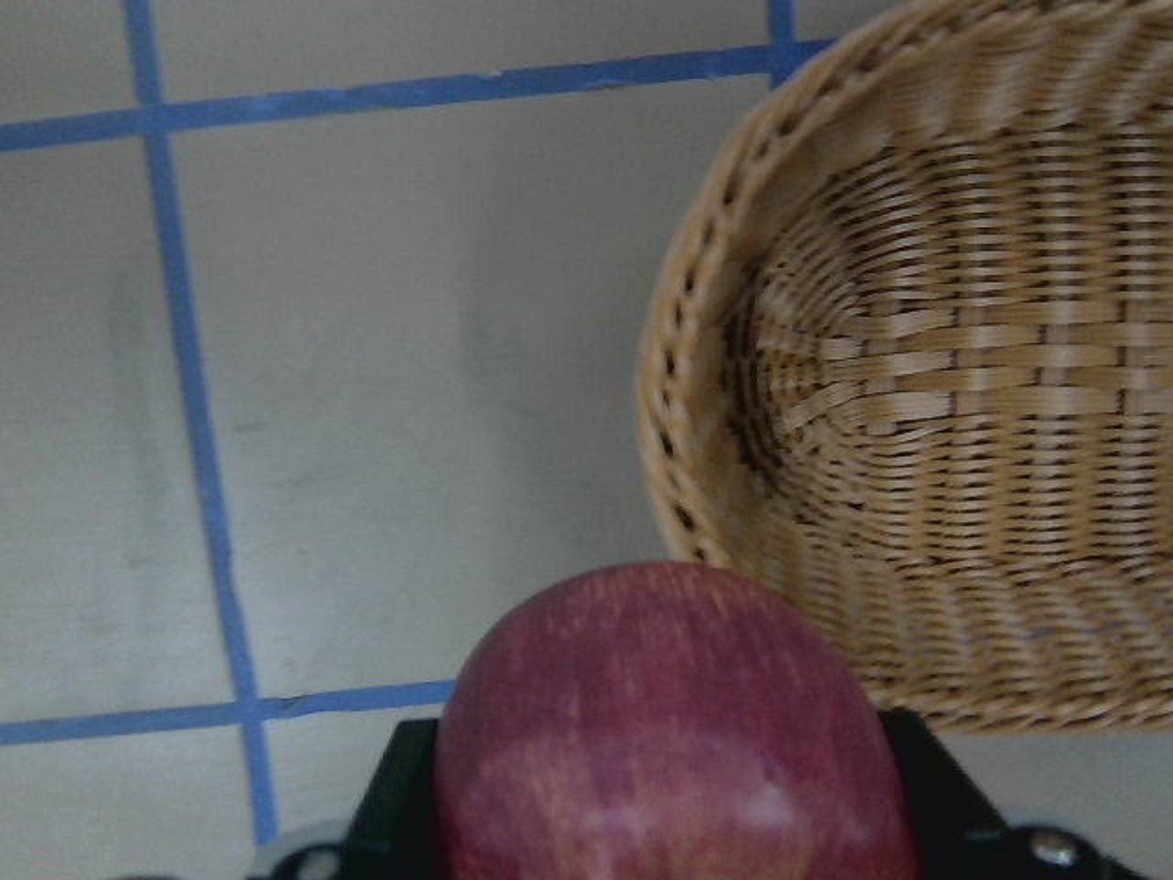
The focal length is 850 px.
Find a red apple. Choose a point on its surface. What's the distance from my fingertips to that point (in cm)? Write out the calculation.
Where the fingertips would meet: pixel (652, 747), depth ≈ 16.0 cm
Red apple: pixel (649, 723), depth ≈ 11.6 cm
Forward = object depth - fingertip depth = 11.6 - 16.0 = -4.4 cm
Right of the fingertips ≈ -0.4 cm
Down from the fingertips ≈ -1.9 cm
Total distance = √(forward² + right² + down²) = √((-4.4)² + (-0.4)² + (-1.9)²) = 4.8 cm
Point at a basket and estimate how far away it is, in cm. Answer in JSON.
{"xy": [906, 380], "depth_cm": 32.8}
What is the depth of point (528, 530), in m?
0.344
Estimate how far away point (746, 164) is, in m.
0.253
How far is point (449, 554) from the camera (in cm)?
34.5
